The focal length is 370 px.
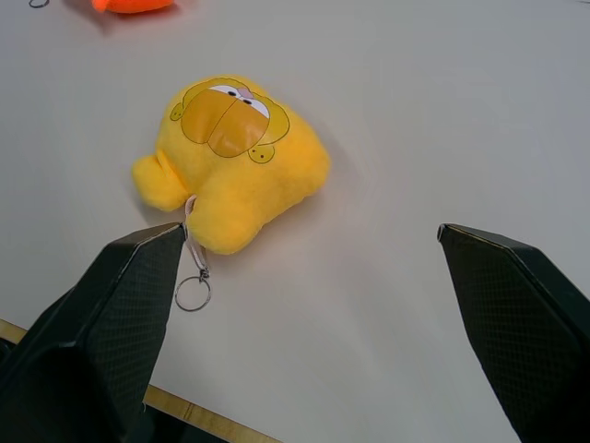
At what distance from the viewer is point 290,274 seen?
23.0cm

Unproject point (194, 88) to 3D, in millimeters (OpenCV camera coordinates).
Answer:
(-60, -83, 229)

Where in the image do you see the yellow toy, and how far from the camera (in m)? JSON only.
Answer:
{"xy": [230, 157], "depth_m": 0.205}

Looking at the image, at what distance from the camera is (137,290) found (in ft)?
0.23

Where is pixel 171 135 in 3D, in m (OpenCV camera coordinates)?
(-0.072, -0.052, 0.222)

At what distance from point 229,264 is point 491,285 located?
0.576 feet

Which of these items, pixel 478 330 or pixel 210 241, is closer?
pixel 478 330

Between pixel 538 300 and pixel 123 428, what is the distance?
0.08 metres

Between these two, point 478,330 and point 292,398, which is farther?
point 292,398

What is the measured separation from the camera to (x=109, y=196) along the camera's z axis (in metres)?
0.25

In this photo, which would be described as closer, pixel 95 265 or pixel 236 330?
pixel 95 265

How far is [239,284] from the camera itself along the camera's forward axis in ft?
0.74

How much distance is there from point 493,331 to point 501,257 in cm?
1.6

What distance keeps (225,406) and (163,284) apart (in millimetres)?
142

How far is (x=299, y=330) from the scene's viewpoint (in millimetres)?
217

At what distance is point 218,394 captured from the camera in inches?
7.87

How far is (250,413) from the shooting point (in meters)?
0.20

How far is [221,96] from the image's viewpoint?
21.7 centimetres
